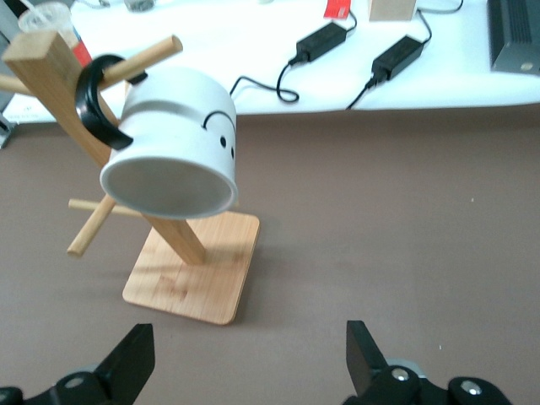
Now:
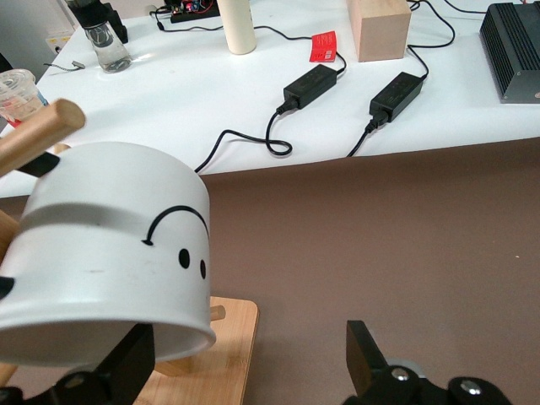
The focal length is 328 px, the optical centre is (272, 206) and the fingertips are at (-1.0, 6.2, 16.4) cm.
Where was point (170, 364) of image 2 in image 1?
[191, 250]
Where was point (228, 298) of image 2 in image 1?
[236, 212]
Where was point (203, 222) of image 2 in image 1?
[233, 126]
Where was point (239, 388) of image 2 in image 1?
[241, 275]
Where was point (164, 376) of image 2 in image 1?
[184, 264]
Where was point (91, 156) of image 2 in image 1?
[169, 74]
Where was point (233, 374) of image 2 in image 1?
[237, 266]
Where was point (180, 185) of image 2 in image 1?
[221, 99]
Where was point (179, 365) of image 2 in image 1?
[197, 255]
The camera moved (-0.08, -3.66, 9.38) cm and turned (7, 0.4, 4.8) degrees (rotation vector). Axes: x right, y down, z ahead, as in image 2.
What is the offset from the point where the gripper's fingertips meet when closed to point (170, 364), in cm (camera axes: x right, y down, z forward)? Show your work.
Match in image 1: (191, 250)
Lens distortion: small
With the camera's turn undone = (191, 250) rotated by (-7, -0.4, -4.8) degrees = (192, 299)
Parallax in y = 299 - 364 = -65 px
Pixels from centre = 299 - 206 = 93 px
Depth = (focal length · move down - pixels from centre · move ahead) / parallax = (328 · (-3.66) - 93 · 9.38) / (-65) = (-1200.48 - 872.34) / (-65) = -2072.82 / (-65) = 31.9 cm
Right of the camera ≈ -10.1 cm
Down from the camera ≈ 15.5 cm
Offset = (right, down, depth) - fingertips = (-10.1, 15.5, 31.9) - (-1.0, 6.2, 16.4) = (-9.1, 9.3, 15.5) cm
If I closed now, would that point be between the fingertips? no
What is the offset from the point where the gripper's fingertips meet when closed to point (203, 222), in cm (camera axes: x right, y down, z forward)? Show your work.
Match in image 1: (233, 126)
Lens distortion: small
With the camera's turn undone = (233, 126) rotated by (-7, -0.4, -4.8) degrees = (227, 171)
Parallax in y = 171 - 222 = -51 px
Pixels from centre = 171 - 206 = -35 px
Depth = (focal length · move down - pixels from centre · move ahead) / parallax = (328 · (-3.66) - (-35) · 9.38) / (-51) = (-1200.48 - (-328.3)) / (-51) = -872.18 / (-51) = 17.1 cm
Right of the camera = (x - centre x) · depth / focal length = (203 - 272) · 17.1 / 328 = -3.6 cm
Down from the camera = (y - centre y) · depth / focal length = (222 - 206) · 17.1 / 328 = 0.8 cm
Offset = (right, down, depth) - fingertips = (-3.6, 0.8, 17.1) - (-1.0, 6.2, 16.4) = (-2.6, -5.4, 0.7) cm
If I closed now, would that point be between the fingertips? no
